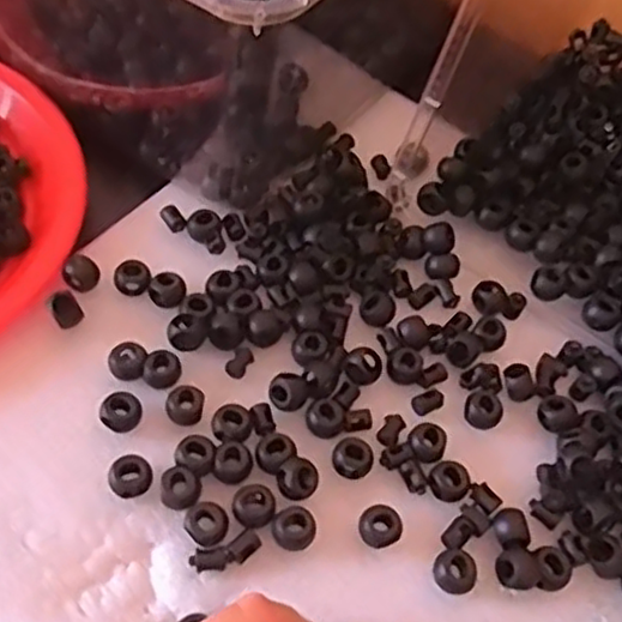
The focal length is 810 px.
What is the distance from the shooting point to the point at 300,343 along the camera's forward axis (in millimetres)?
382

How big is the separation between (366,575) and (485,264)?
0.588 feet

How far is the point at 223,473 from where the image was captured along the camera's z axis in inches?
13.44

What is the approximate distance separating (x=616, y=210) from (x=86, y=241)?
28.4 cm

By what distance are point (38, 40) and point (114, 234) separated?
0.137 meters

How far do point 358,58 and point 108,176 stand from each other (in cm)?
17.2

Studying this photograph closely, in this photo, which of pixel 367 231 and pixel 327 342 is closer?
pixel 327 342

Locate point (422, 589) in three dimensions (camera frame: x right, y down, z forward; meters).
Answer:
(0.045, 0.113, 0.330)

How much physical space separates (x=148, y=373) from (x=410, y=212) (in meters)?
0.171

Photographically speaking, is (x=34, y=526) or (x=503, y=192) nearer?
(x=34, y=526)

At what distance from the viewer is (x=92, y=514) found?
0.335 metres

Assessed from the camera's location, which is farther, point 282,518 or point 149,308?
point 149,308

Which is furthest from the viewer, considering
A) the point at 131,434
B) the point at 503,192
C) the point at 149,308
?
the point at 503,192

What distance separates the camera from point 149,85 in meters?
0.448

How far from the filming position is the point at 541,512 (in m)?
0.353

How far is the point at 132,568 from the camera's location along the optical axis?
327 mm

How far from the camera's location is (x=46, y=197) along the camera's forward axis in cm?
41.6

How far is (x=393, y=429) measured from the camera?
14.42 inches

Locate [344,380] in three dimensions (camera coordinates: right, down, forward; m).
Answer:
(0.016, 0.032, 0.376)

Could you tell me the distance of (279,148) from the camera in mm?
444

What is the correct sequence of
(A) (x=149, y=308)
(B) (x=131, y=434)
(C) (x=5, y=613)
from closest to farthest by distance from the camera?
(C) (x=5, y=613) < (B) (x=131, y=434) < (A) (x=149, y=308)

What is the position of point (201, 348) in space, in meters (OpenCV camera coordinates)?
(-0.051, 0.017, 0.378)
